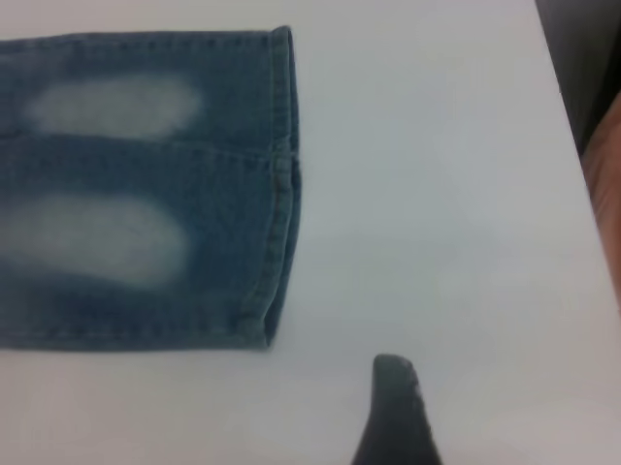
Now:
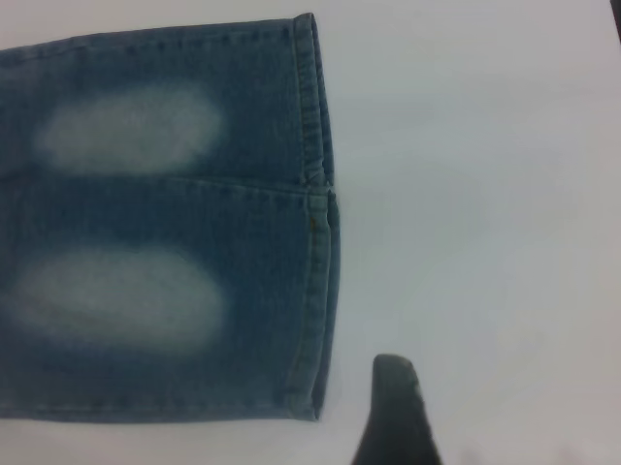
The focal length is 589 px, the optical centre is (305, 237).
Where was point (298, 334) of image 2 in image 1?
[256, 272]
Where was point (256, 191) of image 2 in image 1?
[227, 154]
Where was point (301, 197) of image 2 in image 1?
[268, 160]
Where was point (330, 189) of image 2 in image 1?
[294, 155]
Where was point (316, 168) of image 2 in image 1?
[284, 141]
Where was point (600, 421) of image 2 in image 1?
[533, 355]
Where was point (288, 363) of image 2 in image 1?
[245, 296]
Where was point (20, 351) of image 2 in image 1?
out of view
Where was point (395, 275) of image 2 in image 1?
[349, 230]
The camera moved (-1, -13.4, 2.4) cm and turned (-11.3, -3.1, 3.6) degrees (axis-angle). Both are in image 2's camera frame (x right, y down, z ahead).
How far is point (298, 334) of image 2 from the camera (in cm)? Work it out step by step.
In image 1: (256, 272)
Lens distortion: small
With the camera's turn undone = (256, 272) rotated by (11.3, 3.1, -3.6) degrees = (286, 157)
Shift in y = 157 - 334 = -177 px
Pixels from centre = 157 - 237 = -80 px
Depth = (focal length × move down - pixels from centre × move ahead) / shift = (589 × (-13.4) - (-80) × 2.4) / (-177) = (-7892.6 - (-192)) / (-177) = -7700.6 / (-177) = 43.5 cm
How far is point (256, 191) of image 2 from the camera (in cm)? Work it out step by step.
In image 1: (227, 154)
Lens distortion: small
With the camera's turn undone = (227, 154) rotated by (11.3, 3.1, -3.6) degrees = (247, 36)
Shift in y = 36 - 191 = -155 px
Pixels from centre = 36 - 237 = -201 px
Depth = (focal length × move down - pixels from centre × move ahead) / shift = (589 × (-13.4) - (-201) × 2.4) / (-155) = (-7892.6 - (-482.4)) / (-155) = -7410.2 / (-155) = 47.8 cm
